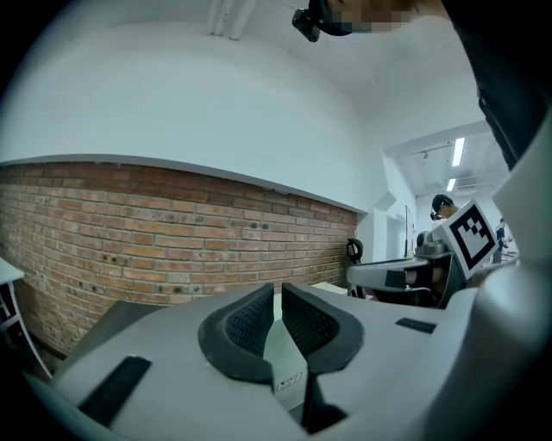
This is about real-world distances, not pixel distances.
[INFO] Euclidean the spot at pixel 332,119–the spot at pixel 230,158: 1103 mm
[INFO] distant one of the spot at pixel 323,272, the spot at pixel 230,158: the spot at pixel 323,272
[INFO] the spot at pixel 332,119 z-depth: 1010 mm
